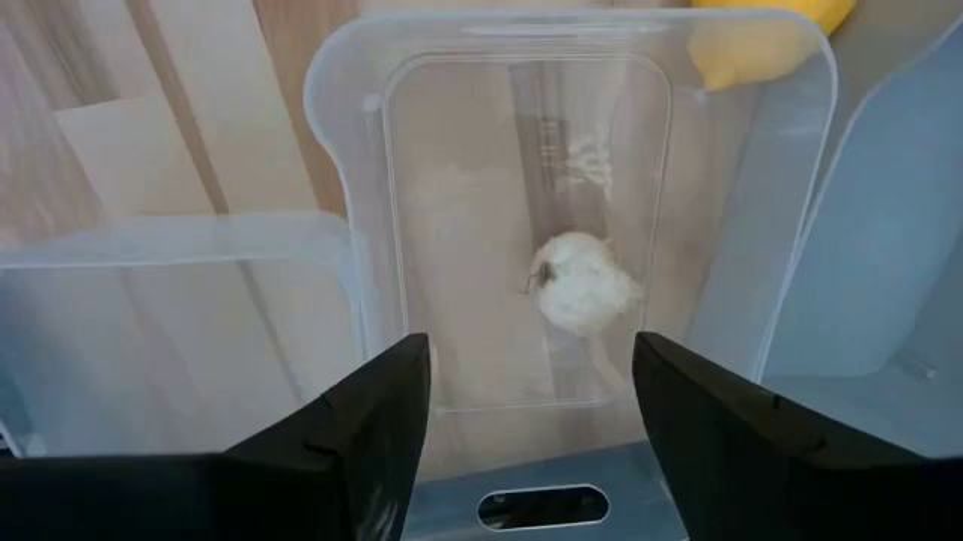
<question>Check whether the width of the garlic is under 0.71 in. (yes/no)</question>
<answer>No.</answer>
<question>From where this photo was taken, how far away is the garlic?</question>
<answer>It's about 7.6 in away.</answer>
